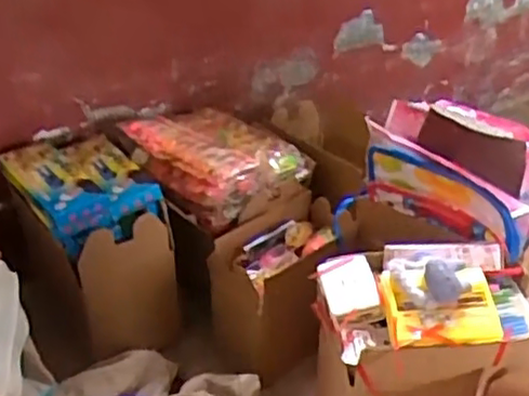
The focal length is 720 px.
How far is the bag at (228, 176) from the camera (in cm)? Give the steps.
Opposite edges: (118, 124), (314, 165)
Real size ~ 29.8 cm
Size in the image = sqrt((314 - 118)**2 + (165 - 124)**2) = 200 px
Distance = focal length * real size / size in the image = 720 * 29.8 / 200 = 107.3 cm
